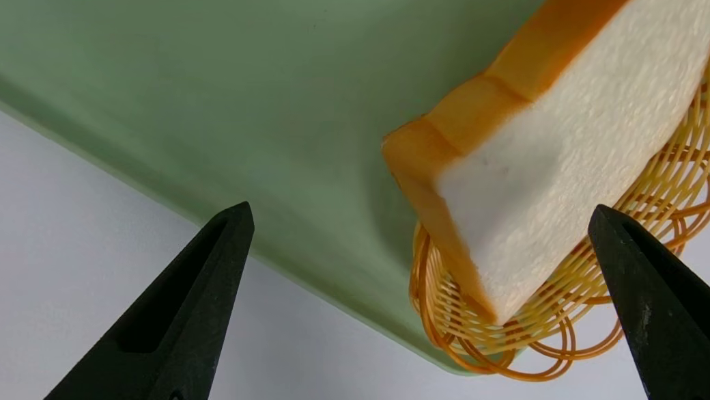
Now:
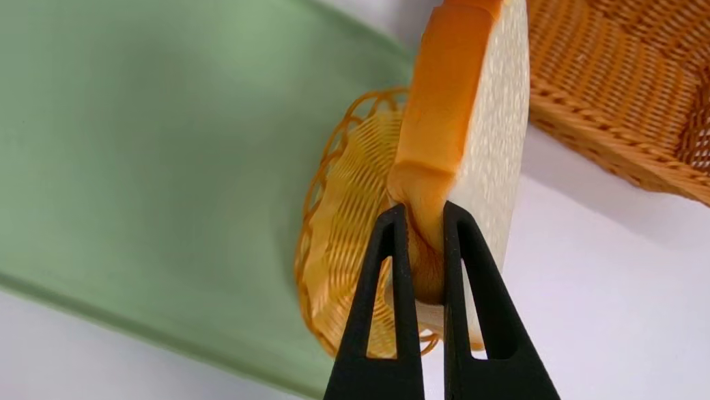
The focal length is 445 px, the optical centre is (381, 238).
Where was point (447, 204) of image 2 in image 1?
moved
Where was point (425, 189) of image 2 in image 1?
moved
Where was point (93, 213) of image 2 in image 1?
out of view
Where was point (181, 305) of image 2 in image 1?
[258, 179]
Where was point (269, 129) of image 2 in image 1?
out of view
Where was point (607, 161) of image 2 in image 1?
out of view
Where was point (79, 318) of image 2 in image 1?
[91, 162]
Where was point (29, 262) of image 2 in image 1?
[5, 38]
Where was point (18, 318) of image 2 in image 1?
out of view
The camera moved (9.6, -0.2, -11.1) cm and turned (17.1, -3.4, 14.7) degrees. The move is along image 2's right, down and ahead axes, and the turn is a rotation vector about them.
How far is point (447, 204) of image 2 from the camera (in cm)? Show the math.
Same point in image 1: it moved, so can't triangulate
Estimated depth ~ 11.6 cm
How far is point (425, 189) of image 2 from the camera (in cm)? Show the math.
Same point in image 1: it moved, so can't triangulate
Estimated depth ~ 11.5 cm
